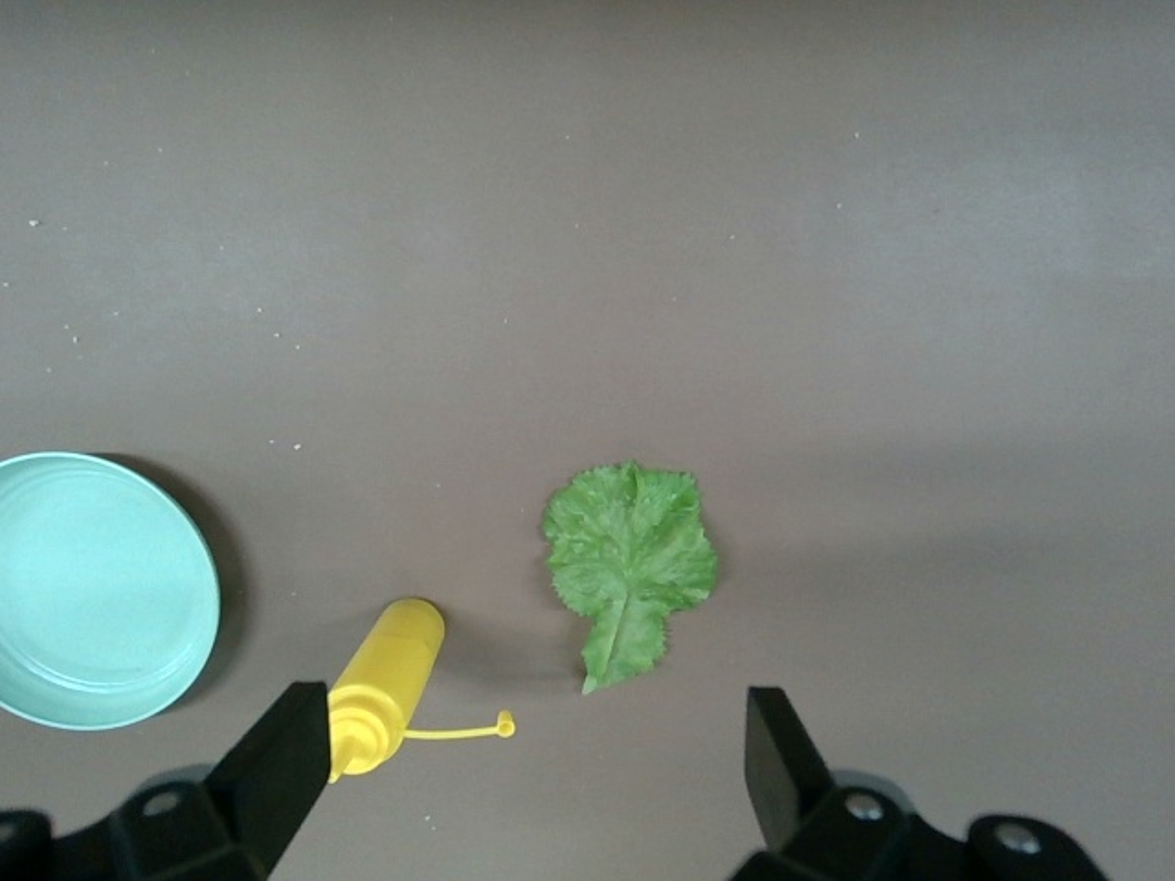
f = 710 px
Would the leaf go between two walls 5.1 centimetres apart? True or false?
false
the yellow squeeze bottle or the leaf nearer to camera
Reply in plain English.
Pretty sure it's the yellow squeeze bottle.
How far is the yellow squeeze bottle at pixel (373, 698) to the mint-green plate at pixel (107, 573)? Reply in plain English.
It comes to 26.2 centimetres.
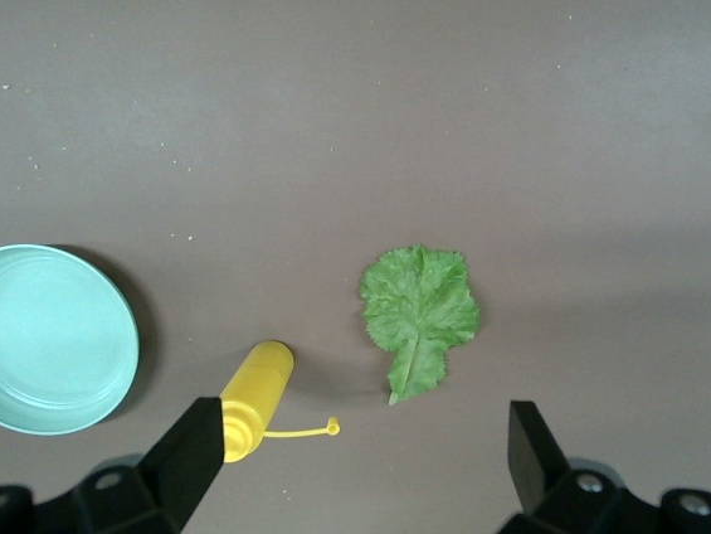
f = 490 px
the yellow squeeze bottle or the leaf nearer to camera
Reply in plain English.
Pretty sure it's the yellow squeeze bottle.
How far is the mint-green plate at pixel (68, 350) to the yellow squeeze bottle at pixel (253, 392)? Reply in plain English.
It comes to 24.4 centimetres.
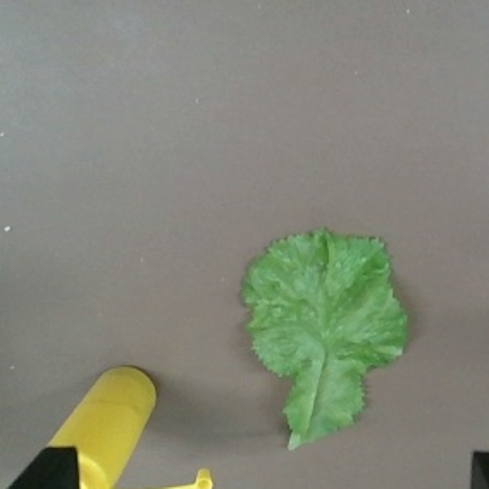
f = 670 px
the leaf or the yellow squeeze bottle nearer to camera
Reply in plain English.
Pretty sure it's the yellow squeeze bottle.
How far is the leaf at pixel (328, 322) to the yellow squeeze bottle at pixel (105, 426)? Reply in plain English.
It comes to 16.8 centimetres.
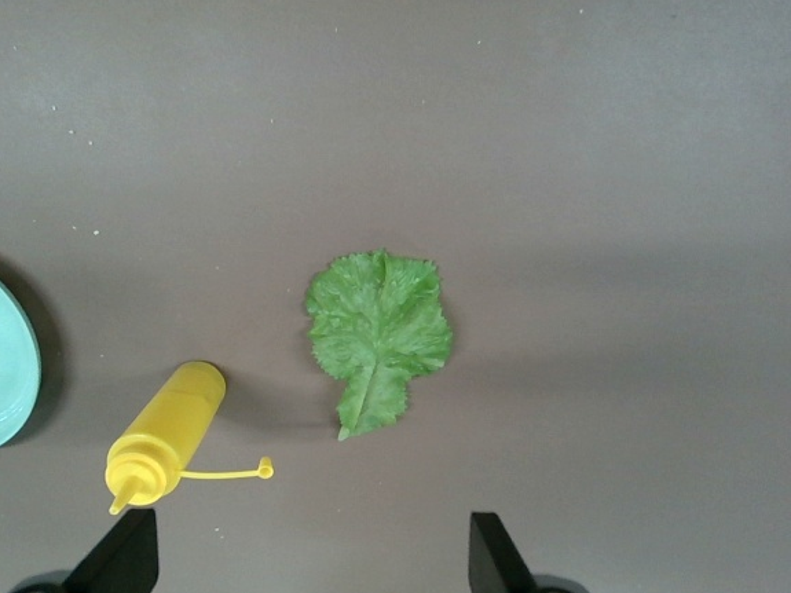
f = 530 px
the leaf or the yellow squeeze bottle nearer to camera
Reply in plain English.
Pretty sure it's the yellow squeeze bottle.
How far is the yellow squeeze bottle at pixel (147, 458) to the leaf at pixel (380, 333)? Reply in plain English.
It comes to 20.3 centimetres.
